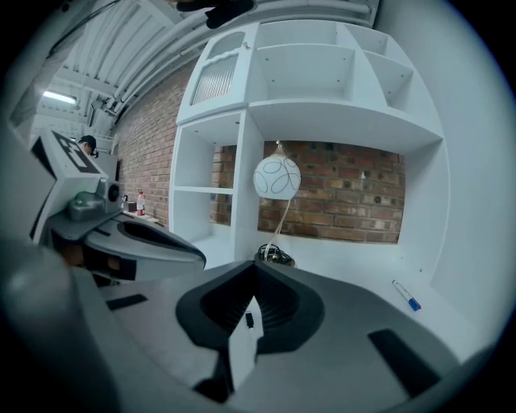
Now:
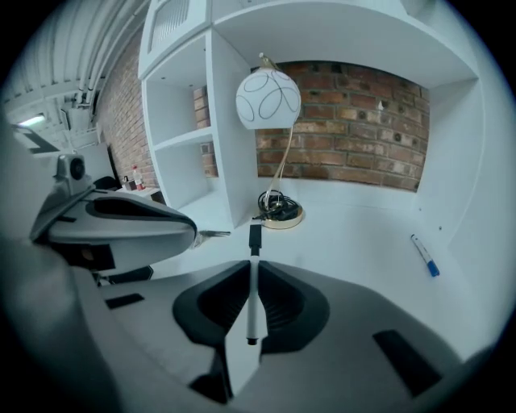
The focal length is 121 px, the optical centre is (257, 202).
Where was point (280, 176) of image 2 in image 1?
[278, 232]
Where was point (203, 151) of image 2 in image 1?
[211, 198]
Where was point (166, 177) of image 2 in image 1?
[178, 215]
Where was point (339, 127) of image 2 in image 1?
[327, 195]
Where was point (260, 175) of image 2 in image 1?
[258, 228]
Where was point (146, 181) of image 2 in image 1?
[146, 208]
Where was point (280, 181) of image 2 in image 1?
[277, 237]
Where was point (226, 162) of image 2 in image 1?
[238, 217]
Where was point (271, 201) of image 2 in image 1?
[268, 253]
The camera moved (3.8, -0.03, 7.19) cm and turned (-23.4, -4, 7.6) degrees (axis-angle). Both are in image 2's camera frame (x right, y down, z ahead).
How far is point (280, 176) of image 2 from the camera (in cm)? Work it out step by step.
Match in image 1: (278, 232)
Lens distortion: small
With the camera's turn undone = (278, 232) rotated by (23.4, 4, -7.6) degrees = (287, 178)
Shift in x = 287 − 280 = 7 px, too small to triangulate
Estimated depth ≈ 52.1 cm
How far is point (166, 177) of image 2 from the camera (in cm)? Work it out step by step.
Match in image 1: (178, 215)
Lens distortion: too large to triangulate
Estimated depth ≈ 36.6 cm
